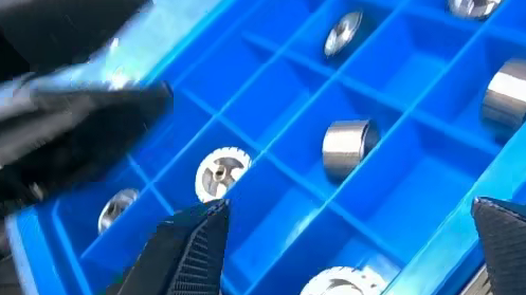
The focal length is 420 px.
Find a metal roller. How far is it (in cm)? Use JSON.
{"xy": [349, 141], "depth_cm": 21.2}
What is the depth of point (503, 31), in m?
0.197
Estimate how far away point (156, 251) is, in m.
0.074
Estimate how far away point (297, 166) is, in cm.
23.4
